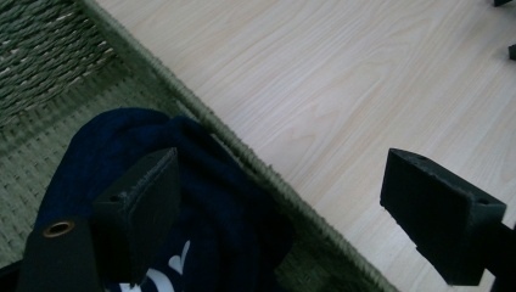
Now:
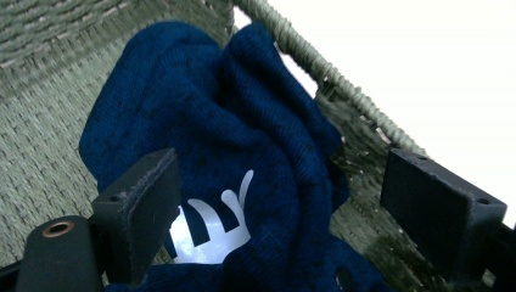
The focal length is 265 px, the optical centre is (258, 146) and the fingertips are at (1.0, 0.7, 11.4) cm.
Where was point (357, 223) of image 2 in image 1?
[309, 265]
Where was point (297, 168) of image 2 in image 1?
[223, 240]
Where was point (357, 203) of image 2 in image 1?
[308, 246]
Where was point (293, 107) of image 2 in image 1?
[221, 183]
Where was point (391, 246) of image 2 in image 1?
[342, 285]
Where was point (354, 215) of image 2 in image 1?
[307, 257]
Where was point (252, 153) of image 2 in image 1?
[190, 225]
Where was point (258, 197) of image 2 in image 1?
[190, 270]
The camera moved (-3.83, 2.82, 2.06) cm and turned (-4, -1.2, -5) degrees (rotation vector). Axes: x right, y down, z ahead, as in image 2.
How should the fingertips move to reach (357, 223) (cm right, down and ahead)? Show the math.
In image 1: (309, 265)
Lens distortion: small
Corrected for the turn = (309, 265) rotated by (4, 1.2, 5) degrees = (304, 248)
Shift in x = 304 - 357 = -53 px
Pixels from centre = 304 - 258 = 46 px
Depth = (focal length * move right - pixels from centre * move ahead) / shift = (265 * (-3.83) - 46 * 2.06) / (-53) = (-1014.95 - 94.76) / (-53) = -1109.71 / (-53) = 20.9 cm
Right of the camera = (x - centre x) * depth / focal length = (357 - 258) * 20.9 / 265 = 7.8 cm
Down from the camera = (y - centre y) * depth / focal length = (223 - 146) * 20.9 / 265 = 6.1 cm
From the fingertips = (right, down, depth) - fingertips = (7.8, 6.1, 20.9) - (1.0, 0.7, 11.4) = (6.8, 5.4, 9.5) cm
Between the fingers? no
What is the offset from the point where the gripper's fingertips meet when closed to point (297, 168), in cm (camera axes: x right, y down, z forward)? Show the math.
In image 1: (223, 240)
Lens distortion: small
Corrected for the turn = (223, 240) rotated by (4, 1.2, 5) degrees = (222, 216)
Shift in x = 222 - 297 = -75 px
Pixels from centre = 222 - 258 = -36 px
Depth = (focal length * move right - pixels from centre * move ahead) / shift = (265 * (-3.83) - (-36) * 2.06) / (-75) = (-1014.95 - (-74.16)) / (-75) = -940.79 / (-75) = 12.5 cm
Right of the camera = (x - centre x) * depth / focal length = (297 - 258) * 12.5 / 265 = 1.8 cm
Down from the camera = (y - centre y) * depth / focal length = (168 - 146) * 12.5 / 265 = 1.0 cm
From the fingertips = (right, down, depth) - fingertips = (1.8, 1.0, 12.5) - (1.0, 0.7, 11.4) = (0.8, 0.3, 1.1) cm
Between the fingers? maybe
